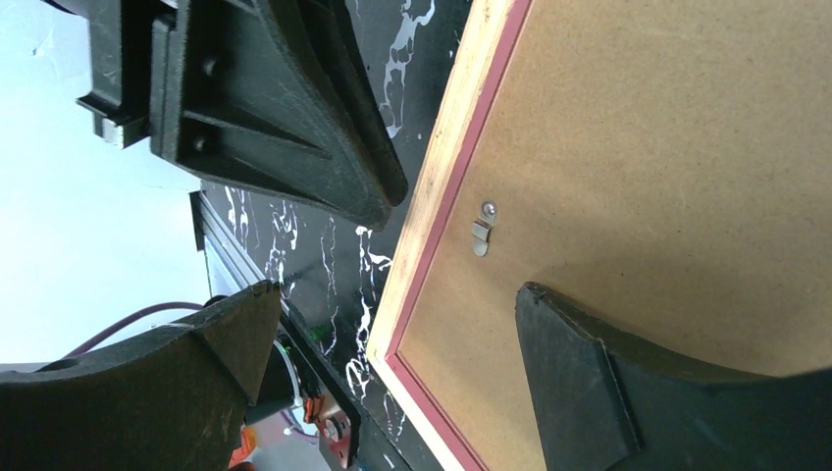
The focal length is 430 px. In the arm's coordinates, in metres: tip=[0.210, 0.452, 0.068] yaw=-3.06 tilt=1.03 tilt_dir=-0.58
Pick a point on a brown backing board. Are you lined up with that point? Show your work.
Brown backing board: pixel (650, 166)
Spot straight below the gripper: (473, 264)
Offset right in the picture ~ 0.062 m
Offset up in the picture ~ 0.047 m
Picture right, in the arm's axes = (cos(yaw), sin(yaw)) = (cos(-3.06), sin(-3.06)) = (-0.997, -0.082)
Picture up, in the arm's axes = (-sin(yaw), cos(yaw)) = (0.082, -0.997)
Move = offset right * picture right + offset up * picture up = 0.062 * (-0.997, -0.082) + 0.047 * (0.082, -0.997) = (-0.058, -0.052) m
Target = tip + move = (0.210, 0.452) + (-0.058, -0.052) = (0.152, 0.400) m
Length of the move = sqrt((-0.058)**2 + (-0.052)**2) = 0.078 m
Lined up (within 0.02 m)? 0.078 >= 0.02, so no
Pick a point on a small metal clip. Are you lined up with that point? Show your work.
Small metal clip: pixel (481, 230)
Spot straight below the gripper: (473, 264)
Offset right in the picture ~ 0.004 m
Offset up in the picture ~ 0.017 m
Picture right, in the arm's axes = (cos(yaw), sin(yaw)) = (cos(-3.06), sin(-3.06)) = (-0.997, -0.082)
Picture up, in the arm's axes = (-sin(yaw), cos(yaw)) = (0.082, -0.997)
Move = offset right * picture right + offset up * picture up = 0.004 * (-0.997, -0.082) + 0.017 * (0.082, -0.997) = (-0.003, -0.017) m
Target = tip + move = (0.210, 0.452) + (-0.003, -0.017) = (0.207, 0.435) m
Length of the move = sqrt((-0.003)**2 + (-0.017)**2) = 0.017 m
Lined up (within 0.02 m)? 0.017 < 0.02, so yes
